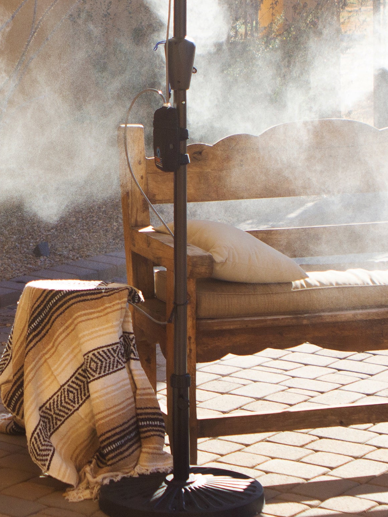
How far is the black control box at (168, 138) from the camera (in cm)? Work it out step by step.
Endpoints: (169, 105), (170, 171)
Physical span ≈ 17.4 cm
Span in the image = sqrt((170 - 169)^2 + (171 - 105)^2) = 66 px
Focal length ≈ 1070 px
Depth = focal length * physical span / span in the image = 1070 * 17.4 / 66 = 282.1 cm
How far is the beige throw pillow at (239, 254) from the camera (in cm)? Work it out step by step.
Endpoints: (188, 243), (298, 265)
Physical span ≈ 33.2 cm
Span in the image = sqrt((298 - 188)^2 + (265 - 243)^2) = 112 px
Depth = focal length * physical span / span in the image = 1070 * 33.2 / 112 = 317.2 cm
